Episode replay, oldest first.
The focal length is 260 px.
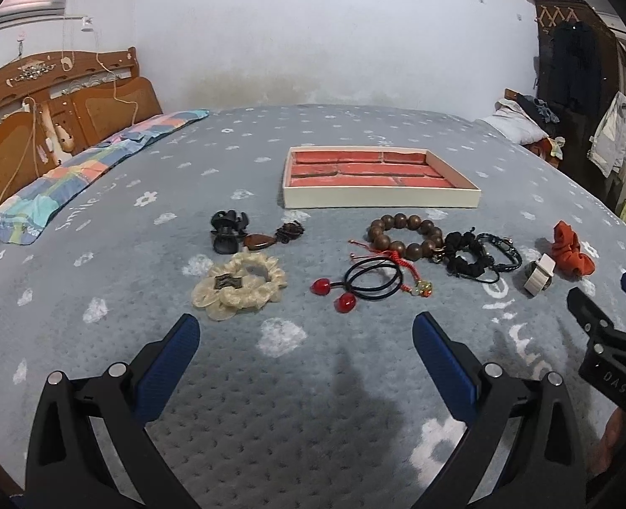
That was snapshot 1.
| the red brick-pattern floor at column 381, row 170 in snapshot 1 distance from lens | 19.9 inches |
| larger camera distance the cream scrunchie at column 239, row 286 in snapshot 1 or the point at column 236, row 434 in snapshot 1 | the cream scrunchie at column 239, row 286 in snapshot 1 |
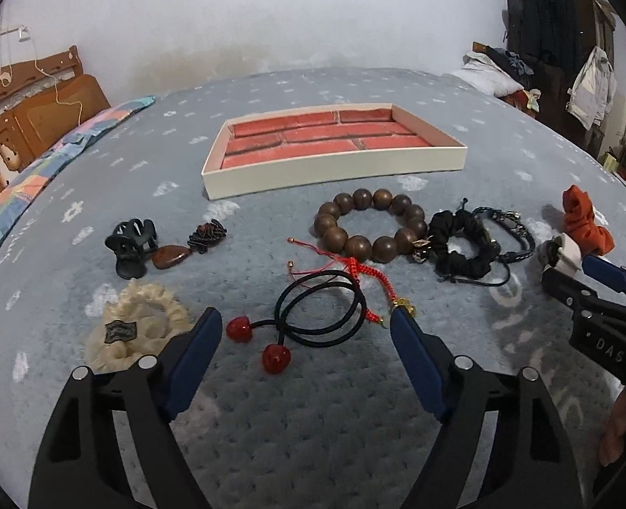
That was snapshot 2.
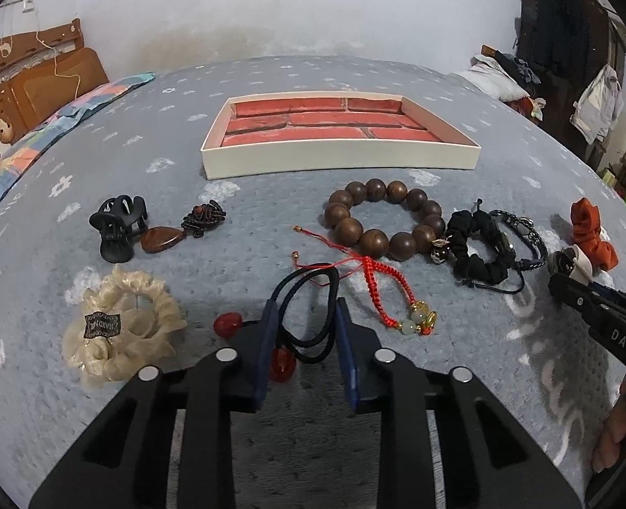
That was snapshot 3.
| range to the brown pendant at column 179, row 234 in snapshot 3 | 7.1 inches |
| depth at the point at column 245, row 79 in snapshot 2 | 41.8 inches |
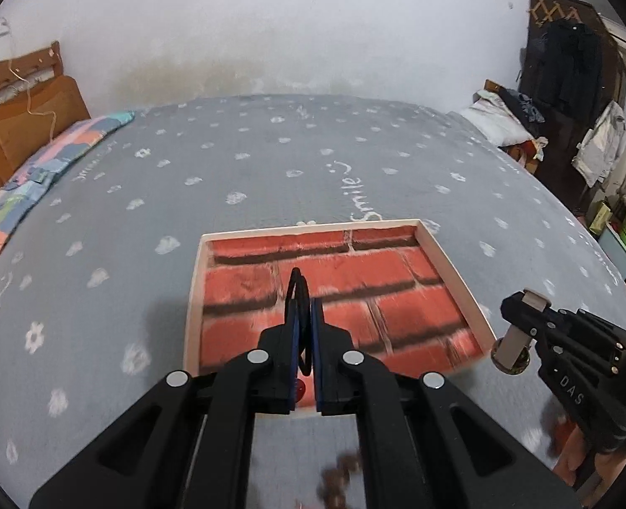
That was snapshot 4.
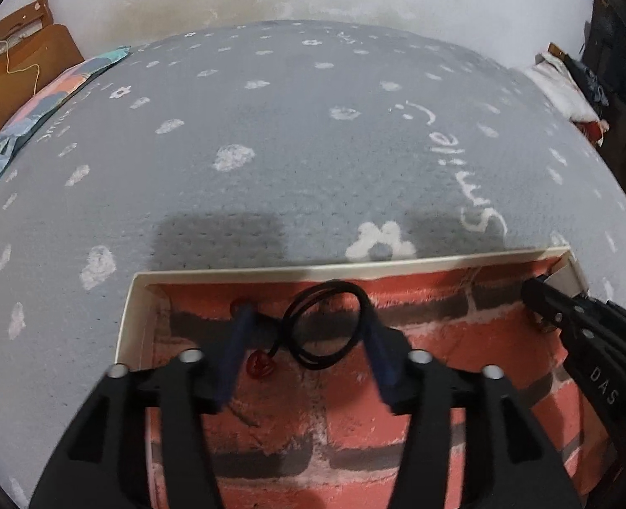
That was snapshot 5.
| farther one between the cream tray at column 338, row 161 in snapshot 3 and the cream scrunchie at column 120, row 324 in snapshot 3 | the cream tray |
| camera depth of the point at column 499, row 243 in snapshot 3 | 6.4 inches |
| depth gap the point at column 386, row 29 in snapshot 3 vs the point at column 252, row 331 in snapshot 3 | 38.5 inches |
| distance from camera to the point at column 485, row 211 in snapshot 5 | 7.8 inches |
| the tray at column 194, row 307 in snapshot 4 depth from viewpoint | 10.1 inches |
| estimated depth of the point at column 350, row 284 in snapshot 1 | 9.6 inches |
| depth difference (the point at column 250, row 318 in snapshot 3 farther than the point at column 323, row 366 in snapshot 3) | 0.8 inches |
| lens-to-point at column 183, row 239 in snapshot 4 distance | 14.5 inches |
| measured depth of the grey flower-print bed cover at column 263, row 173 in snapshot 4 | 20.7 inches |
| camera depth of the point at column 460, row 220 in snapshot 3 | 6.7 inches |
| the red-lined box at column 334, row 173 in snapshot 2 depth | 10.8 inches |
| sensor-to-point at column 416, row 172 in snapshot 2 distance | 11.3 inches |
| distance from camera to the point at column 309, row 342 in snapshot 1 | 7.7 inches |
